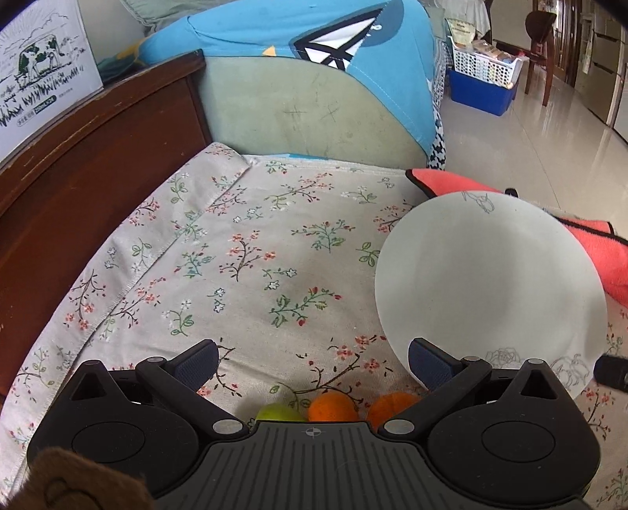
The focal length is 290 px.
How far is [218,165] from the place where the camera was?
0.357 meters

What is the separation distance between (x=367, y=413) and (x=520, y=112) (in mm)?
2069

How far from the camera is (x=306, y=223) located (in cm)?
29.2

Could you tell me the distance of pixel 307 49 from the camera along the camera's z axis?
0.266 meters

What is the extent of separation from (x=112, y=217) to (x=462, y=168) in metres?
1.055

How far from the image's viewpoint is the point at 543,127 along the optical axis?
3.895 ft

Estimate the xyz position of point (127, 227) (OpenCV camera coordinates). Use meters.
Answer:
(-0.203, -0.047, 0.269)

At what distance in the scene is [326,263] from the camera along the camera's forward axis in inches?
9.98

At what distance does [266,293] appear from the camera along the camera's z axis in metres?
0.237

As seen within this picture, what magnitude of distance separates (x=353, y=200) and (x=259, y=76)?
0.208 meters

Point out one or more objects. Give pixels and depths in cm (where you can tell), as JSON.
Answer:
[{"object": "wooden headboard", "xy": [79, 165], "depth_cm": 21.1}, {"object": "milk carton box", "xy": [43, 75]}, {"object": "green fruit", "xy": [281, 413], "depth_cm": 15.1}, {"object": "white plate", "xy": [491, 286], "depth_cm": 20.4}]

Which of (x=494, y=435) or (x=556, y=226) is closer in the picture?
(x=494, y=435)

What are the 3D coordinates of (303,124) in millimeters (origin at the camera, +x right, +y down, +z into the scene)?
(-14, -194, 353)

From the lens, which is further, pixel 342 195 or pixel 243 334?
pixel 342 195

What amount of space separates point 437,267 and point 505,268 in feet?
0.207

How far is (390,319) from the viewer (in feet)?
0.647

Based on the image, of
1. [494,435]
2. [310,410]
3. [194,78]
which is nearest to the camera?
[494,435]

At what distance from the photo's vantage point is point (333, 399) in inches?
5.95
